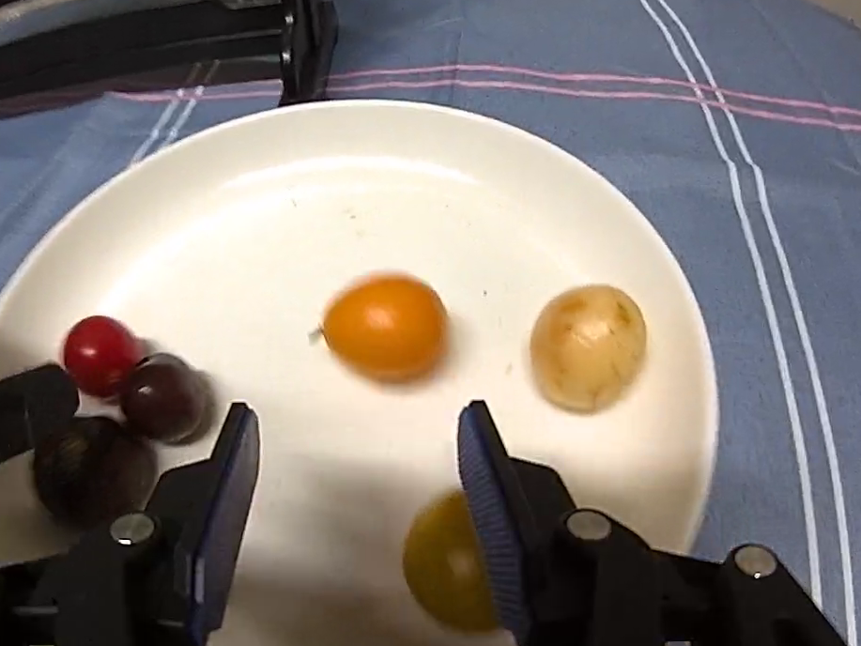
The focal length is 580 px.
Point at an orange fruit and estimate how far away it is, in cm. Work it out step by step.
Pixel: (387, 326)
Edges: (345, 291), (437, 365)
Size in the image = √((437 - 345)² + (365 - 291)²) = 118 px
Actual size ≈ 3.7 cm
Distance from the camera = focal length × actual size / size in the image = 580 × 3.7 / 118 = 18.2 cm
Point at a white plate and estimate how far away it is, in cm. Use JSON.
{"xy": [220, 246], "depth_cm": 24.0}
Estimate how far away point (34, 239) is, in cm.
26.4
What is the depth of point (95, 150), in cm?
31.5
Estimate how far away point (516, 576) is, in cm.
7.0
